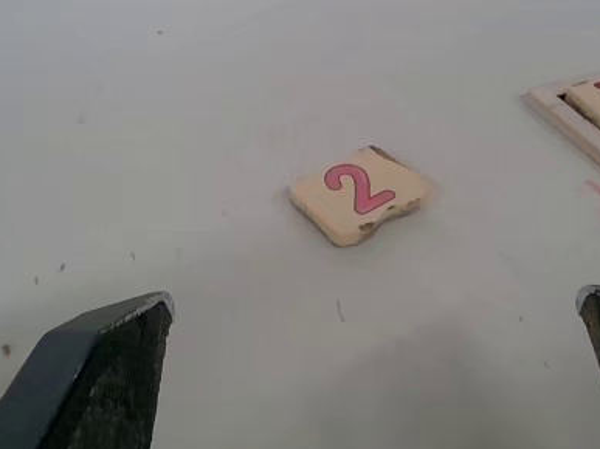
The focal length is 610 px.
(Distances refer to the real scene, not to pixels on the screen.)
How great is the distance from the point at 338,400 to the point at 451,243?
59 mm

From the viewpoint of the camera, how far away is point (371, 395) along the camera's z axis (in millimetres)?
133

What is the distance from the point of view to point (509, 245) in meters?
0.17

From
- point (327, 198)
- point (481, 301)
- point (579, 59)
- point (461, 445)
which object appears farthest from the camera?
point (579, 59)

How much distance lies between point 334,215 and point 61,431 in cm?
11.7

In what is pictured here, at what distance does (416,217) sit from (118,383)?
11.3 cm

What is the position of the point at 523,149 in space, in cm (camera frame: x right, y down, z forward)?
(7.4, -2.5, 19.9)

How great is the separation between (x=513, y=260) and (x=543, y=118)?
73 millimetres

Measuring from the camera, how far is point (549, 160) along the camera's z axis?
0.643 feet

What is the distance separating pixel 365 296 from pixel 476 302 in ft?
0.09

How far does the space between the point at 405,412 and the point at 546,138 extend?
0.12 metres

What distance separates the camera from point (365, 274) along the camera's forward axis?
0.519ft

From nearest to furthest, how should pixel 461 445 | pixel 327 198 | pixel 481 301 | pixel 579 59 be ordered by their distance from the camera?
pixel 461 445 < pixel 481 301 < pixel 327 198 < pixel 579 59

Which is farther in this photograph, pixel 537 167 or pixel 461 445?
pixel 537 167

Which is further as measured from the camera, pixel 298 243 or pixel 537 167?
pixel 537 167

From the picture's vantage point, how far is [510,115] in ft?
0.70

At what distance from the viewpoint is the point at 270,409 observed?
0.13 metres

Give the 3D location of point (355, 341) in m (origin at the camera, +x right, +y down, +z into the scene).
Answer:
(0.013, 0.028, 0.143)

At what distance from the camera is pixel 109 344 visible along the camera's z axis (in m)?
0.08

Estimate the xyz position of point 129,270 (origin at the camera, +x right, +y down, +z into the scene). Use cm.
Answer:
(-4.3, 1.2, 15.7)

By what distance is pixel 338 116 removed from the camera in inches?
8.17

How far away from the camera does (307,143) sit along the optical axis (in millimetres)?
197

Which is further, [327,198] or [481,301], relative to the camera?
[327,198]
